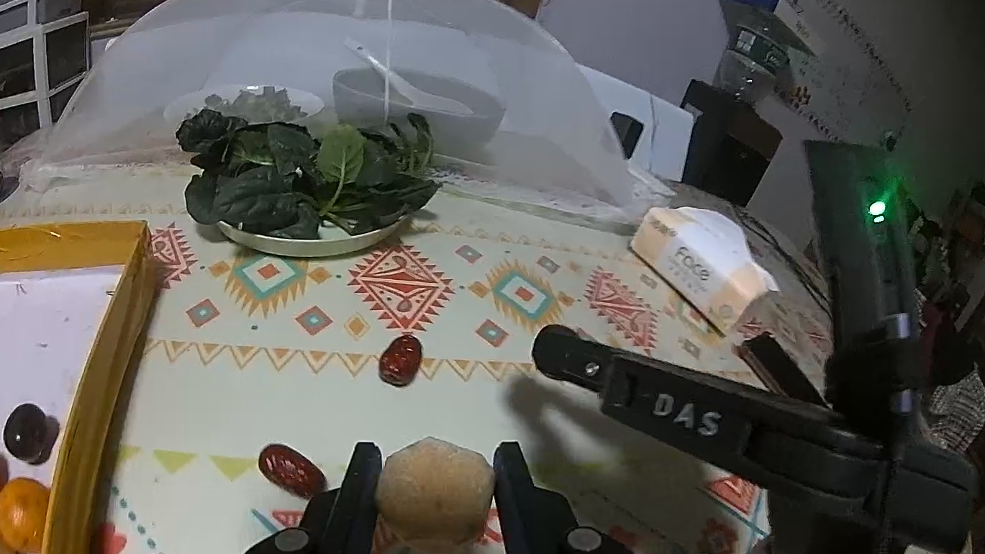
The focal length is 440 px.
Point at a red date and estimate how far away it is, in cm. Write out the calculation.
Pixel: (399, 363)
Edge pixels: (389, 383), (412, 336)
Size in pixels = √((412 − 389)² + (383 − 336)²) = 52 px
True size ≈ 2.9 cm
Depth = focal length × true size ÷ size in pixels = 440 × 2.9 ÷ 52 = 24.5 cm
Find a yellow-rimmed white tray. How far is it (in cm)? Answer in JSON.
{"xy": [83, 285], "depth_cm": 22.7}
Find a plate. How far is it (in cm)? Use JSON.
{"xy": [335, 240], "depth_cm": 28.8}
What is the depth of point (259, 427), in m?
0.202
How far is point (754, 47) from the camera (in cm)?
98.4
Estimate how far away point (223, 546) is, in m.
0.157
